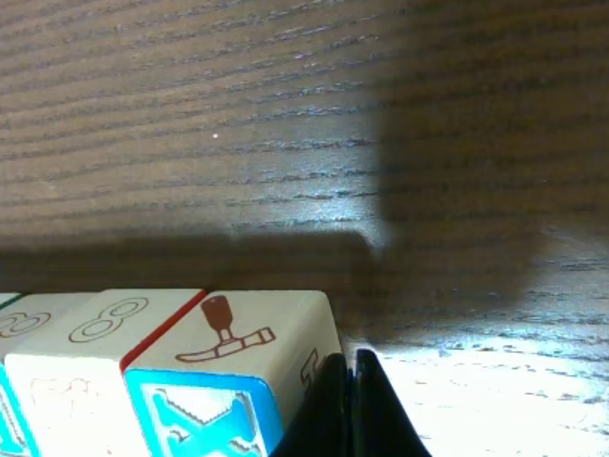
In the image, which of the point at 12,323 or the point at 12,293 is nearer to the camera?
the point at 12,323

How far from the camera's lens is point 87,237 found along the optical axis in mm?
122

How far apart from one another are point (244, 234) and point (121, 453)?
49mm

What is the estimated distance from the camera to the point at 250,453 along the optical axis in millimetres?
87

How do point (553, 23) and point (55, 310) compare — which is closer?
point (553, 23)

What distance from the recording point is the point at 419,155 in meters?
0.086

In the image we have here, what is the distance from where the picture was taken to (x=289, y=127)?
0.093 m

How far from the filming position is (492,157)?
0.266ft

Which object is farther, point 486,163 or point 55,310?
point 55,310

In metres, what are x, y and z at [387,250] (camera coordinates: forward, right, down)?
(0.095, 0.017, 0.004)

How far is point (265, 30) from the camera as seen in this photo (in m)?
0.088

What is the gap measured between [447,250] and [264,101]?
0.045 m

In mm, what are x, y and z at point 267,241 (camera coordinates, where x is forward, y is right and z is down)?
(104, -8, 3)

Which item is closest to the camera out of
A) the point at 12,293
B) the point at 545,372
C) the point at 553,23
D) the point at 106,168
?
the point at 553,23

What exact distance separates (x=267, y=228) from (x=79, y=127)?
0.161ft

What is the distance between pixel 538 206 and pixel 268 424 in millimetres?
60

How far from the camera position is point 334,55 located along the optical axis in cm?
8.5

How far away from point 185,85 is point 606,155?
0.078 meters

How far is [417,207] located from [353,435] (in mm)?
41

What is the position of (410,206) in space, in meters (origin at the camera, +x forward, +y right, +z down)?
(0.090, 0.020, -0.004)

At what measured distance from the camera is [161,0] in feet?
0.307

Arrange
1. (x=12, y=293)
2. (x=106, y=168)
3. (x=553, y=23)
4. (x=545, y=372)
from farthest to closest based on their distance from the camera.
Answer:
(x=12, y=293) → (x=106, y=168) → (x=545, y=372) → (x=553, y=23)

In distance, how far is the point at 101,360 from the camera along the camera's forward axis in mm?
91
